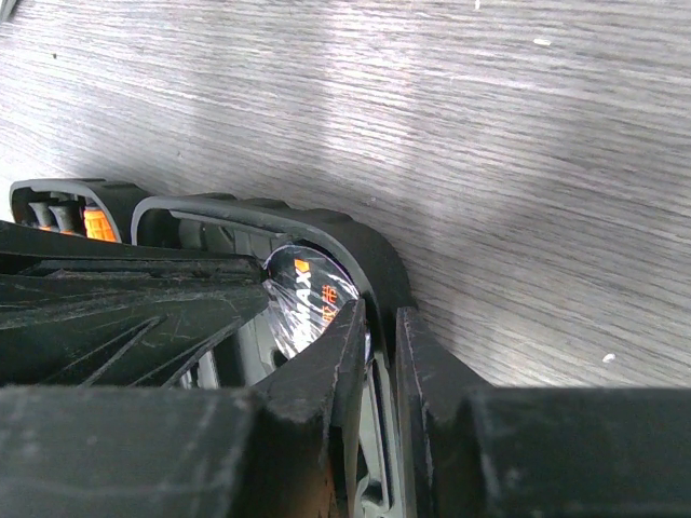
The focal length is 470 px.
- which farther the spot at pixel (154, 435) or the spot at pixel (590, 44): spot at pixel (590, 44)
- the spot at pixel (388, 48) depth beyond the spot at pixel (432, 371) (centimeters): 6.0
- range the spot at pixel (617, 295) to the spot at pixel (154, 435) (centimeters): 12.7
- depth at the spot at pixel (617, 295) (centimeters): 12.4
